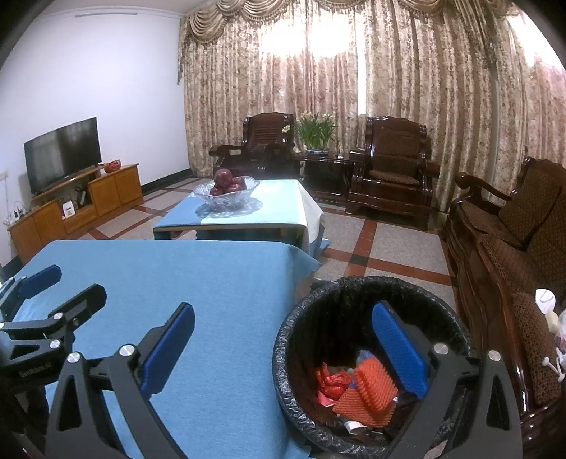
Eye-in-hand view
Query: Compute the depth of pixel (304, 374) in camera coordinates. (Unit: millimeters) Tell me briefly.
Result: Approximately 305 mm.
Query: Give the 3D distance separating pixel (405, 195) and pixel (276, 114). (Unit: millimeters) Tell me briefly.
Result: Looks like 1903 mm.
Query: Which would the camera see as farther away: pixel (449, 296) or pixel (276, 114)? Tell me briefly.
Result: pixel (276, 114)
